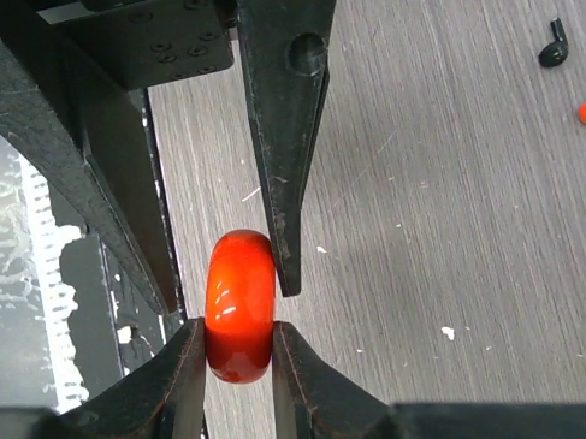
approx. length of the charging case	47 millimetres.
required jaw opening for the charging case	19 millimetres.
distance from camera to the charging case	130 millimetres.
